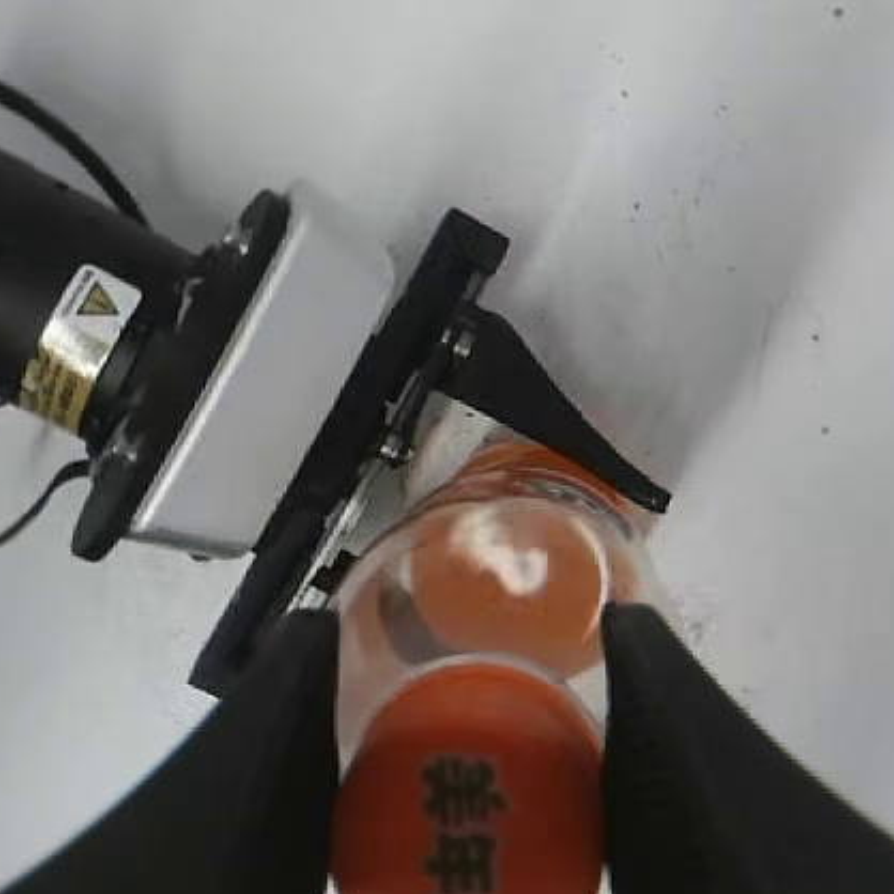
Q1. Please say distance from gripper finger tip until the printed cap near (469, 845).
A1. 0.8 in.

